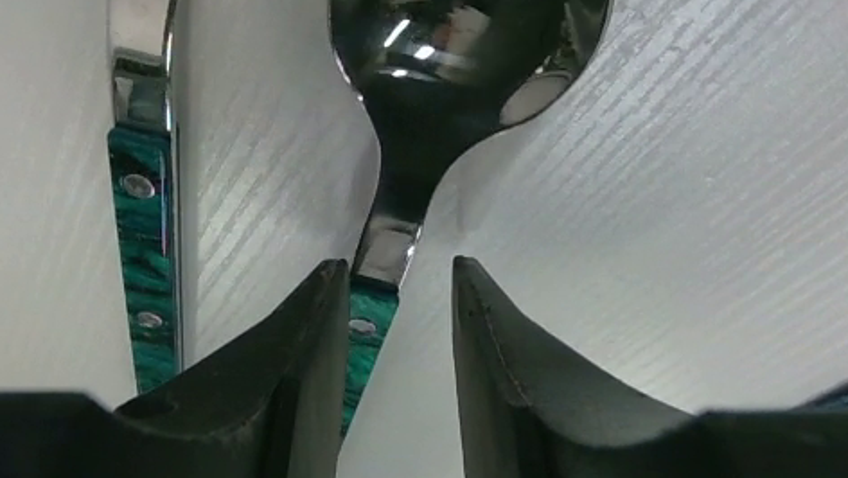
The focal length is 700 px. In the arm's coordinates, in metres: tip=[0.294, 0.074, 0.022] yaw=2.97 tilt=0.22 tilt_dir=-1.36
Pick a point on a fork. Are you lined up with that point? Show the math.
Fork: pixel (142, 24)
Spot straight below the gripper: (399, 269)
Error right in the picture ≈ -0.044 m
Error up in the picture ≈ 0.055 m
Picture right, in the arm's axes = (cos(yaw), sin(yaw)) = (cos(2.97), sin(2.97)) = (-0.985, 0.171)
Picture up, in the arm's axes = (-sin(yaw), cos(yaw)) = (-0.171, -0.985)
Move = error right × picture right + error up × picture up = -0.044 × (-0.985, 0.171) + 0.055 × (-0.171, -0.985) = (0.034, -0.062) m
New position = tip + move = (0.294, 0.074) + (0.034, -0.062) = (0.328, 0.012) m
Length of the move = √(0.034² + (-0.062)²) = 0.071 m
Lined up (within 0.02 m)? 0.071 ≥ 0.02, so no
